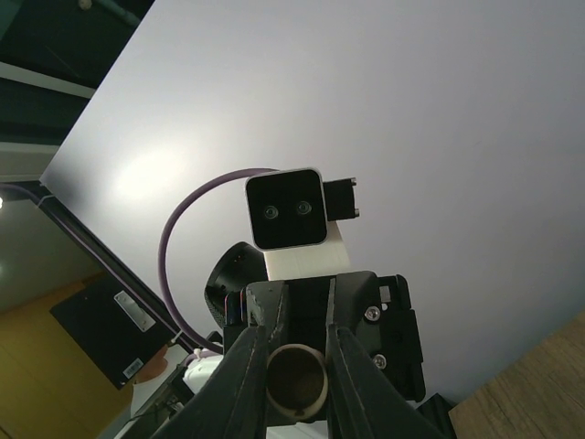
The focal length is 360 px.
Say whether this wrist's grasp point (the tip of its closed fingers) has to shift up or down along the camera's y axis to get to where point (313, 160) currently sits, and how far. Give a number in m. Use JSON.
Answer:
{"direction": "up", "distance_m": 0.146}

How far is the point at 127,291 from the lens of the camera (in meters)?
0.765

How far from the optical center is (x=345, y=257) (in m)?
0.210

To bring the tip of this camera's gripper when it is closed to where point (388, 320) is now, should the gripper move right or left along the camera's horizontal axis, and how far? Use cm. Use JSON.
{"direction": "right", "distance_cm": 5.1}

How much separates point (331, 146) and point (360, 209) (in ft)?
0.429

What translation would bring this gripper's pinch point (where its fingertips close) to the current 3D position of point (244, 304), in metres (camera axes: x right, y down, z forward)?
(-0.027, 0.013, 0.103)

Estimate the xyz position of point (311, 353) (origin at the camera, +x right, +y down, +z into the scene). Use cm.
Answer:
(0.5, 3.3, 8.9)

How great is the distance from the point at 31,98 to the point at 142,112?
6.225ft

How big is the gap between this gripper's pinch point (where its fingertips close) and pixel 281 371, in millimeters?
9

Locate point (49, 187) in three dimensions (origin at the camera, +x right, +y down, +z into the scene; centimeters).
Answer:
(-54.4, -7.3, 79.8)

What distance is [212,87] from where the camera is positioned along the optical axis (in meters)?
0.688

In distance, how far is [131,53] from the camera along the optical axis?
70.8cm

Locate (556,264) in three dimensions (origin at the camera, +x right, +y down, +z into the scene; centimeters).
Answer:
(47.4, 8.1, 63.0)

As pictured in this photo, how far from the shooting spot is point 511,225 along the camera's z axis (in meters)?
0.634

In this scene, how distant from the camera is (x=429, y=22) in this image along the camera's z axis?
1.990ft

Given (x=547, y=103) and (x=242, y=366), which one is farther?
(x=547, y=103)

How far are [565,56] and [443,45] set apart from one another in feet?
0.632

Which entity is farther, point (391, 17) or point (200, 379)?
point (391, 17)

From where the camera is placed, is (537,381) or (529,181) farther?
(529,181)

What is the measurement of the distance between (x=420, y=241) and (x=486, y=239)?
11.7 centimetres

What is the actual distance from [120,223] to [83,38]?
1.944 meters

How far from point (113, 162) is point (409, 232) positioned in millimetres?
622

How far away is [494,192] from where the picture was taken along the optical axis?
631 mm

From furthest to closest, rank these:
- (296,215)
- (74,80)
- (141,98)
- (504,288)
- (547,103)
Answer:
1. (74,80)
2. (141,98)
3. (504,288)
4. (547,103)
5. (296,215)

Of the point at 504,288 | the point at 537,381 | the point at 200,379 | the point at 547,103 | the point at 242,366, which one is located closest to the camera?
the point at 242,366

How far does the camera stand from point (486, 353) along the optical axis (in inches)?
26.47

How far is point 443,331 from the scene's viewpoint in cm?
68.2
